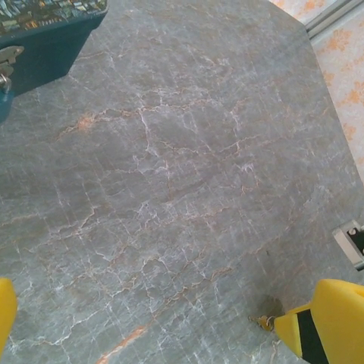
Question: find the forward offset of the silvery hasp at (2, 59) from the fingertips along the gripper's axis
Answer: 3.9in

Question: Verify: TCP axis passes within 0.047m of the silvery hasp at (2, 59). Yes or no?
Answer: No

